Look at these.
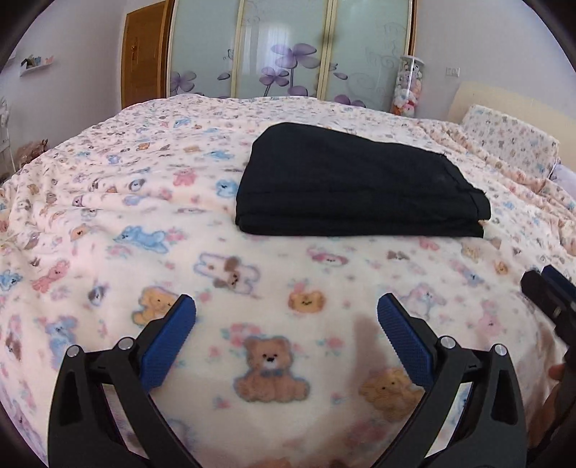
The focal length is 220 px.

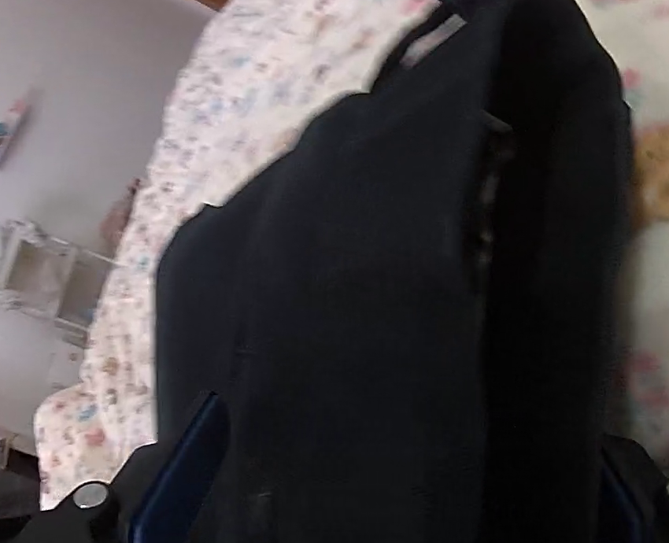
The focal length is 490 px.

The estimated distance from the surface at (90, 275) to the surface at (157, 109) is 119 cm.
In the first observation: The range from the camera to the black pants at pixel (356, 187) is 20 cm.
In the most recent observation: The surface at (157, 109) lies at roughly 281 cm from the camera.
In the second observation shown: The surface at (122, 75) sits 270 cm from the camera.
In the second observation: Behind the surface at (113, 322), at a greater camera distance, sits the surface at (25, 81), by 158 cm.
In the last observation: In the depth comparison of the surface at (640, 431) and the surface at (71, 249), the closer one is the surface at (640, 431).
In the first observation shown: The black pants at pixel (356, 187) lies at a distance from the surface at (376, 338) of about 14 cm.
